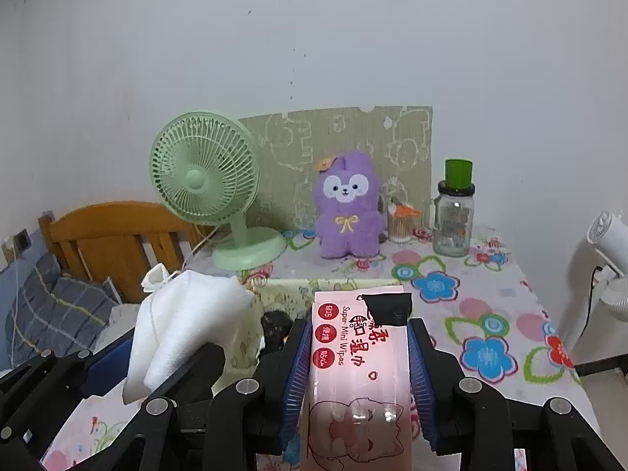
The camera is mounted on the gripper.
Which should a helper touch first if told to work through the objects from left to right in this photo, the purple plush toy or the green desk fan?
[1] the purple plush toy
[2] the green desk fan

[2] the green desk fan

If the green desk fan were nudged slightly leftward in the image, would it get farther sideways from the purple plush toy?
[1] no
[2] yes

[2] yes

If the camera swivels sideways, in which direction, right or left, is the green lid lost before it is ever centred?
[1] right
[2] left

[2] left

